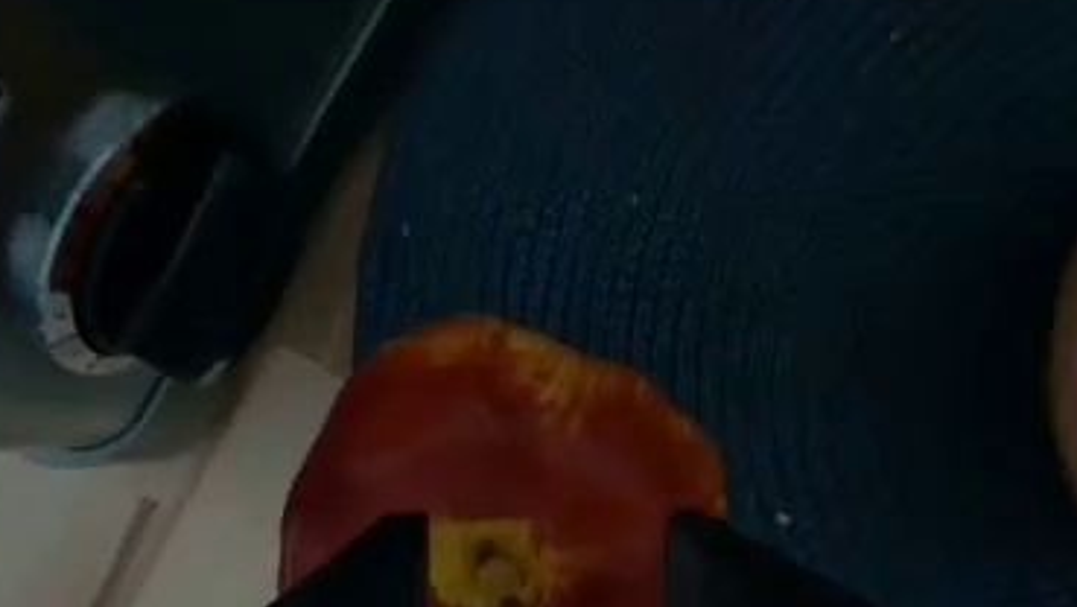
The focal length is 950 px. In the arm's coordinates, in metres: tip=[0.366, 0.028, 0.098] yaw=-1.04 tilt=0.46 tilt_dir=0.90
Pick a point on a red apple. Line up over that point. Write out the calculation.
Red apple: at (500, 564)
Spot straight below the gripper: (569, 556)
Offset right in the picture ≈ -0.008 m
Offset up in the picture ≈ -0.002 m
Picture right, in the arm's axes = (cos(yaw), sin(yaw)) = (cos(-1.04), sin(-1.04)) = (0.506, -0.862)
Picture up, in the arm's axes = (-sin(yaw), cos(yaw)) = (0.862, 0.506)
Move = offset right * picture right + offset up * picture up = -0.008 * (0.506, -0.862) + (-0.002) * (0.862, 0.506) = (-0.006, 0.006) m
New position = tip + move = (0.366, 0.028) + (-0.006, 0.006) = (0.360, 0.034) m
Length of the move = sqrt((-0.006)^2 + 0.006^2) = 0.008 m
Lined up before moving (within 0.02 m)? 0.008 < 0.02, so yes
